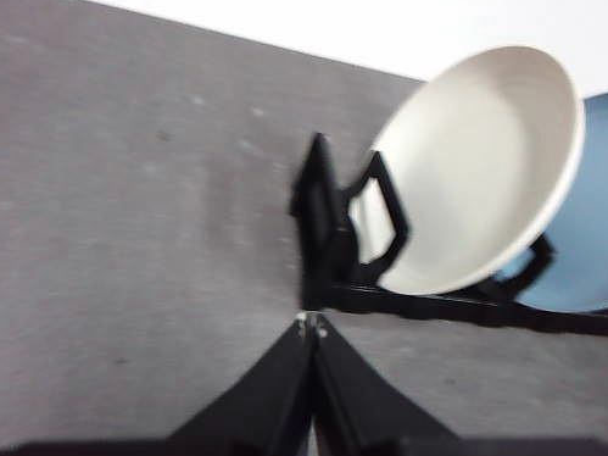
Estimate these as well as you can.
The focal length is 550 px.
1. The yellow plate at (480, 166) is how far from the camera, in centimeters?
Its depth is about 41.2 cm.
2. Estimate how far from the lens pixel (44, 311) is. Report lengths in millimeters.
Roughly 336 mm from the viewpoint.
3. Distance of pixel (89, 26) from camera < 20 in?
No
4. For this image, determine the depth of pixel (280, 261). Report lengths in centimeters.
Looks like 43.1 cm.
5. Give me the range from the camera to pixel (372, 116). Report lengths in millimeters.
Maybe 675 mm.
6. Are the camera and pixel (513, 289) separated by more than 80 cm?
No
